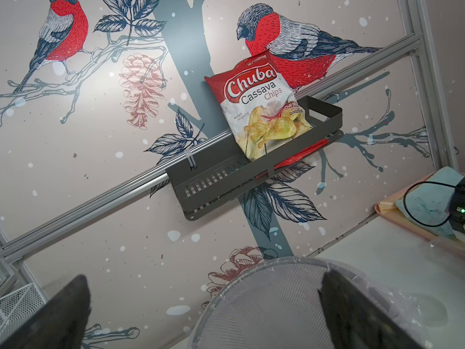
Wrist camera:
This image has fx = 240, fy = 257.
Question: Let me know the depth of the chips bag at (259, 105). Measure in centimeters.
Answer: 53.9

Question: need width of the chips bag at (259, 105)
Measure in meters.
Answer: 0.163

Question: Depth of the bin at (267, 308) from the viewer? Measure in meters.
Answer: 0.364

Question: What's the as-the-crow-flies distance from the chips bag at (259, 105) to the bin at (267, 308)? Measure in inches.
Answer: 14.6

